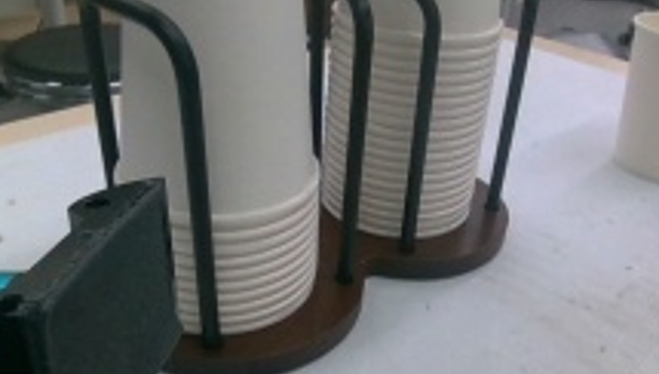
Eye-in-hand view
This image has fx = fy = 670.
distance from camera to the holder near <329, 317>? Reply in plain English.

Looks like 26.0 cm.

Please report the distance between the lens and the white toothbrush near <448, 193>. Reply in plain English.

I don't see a white toothbrush.

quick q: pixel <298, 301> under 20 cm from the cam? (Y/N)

N

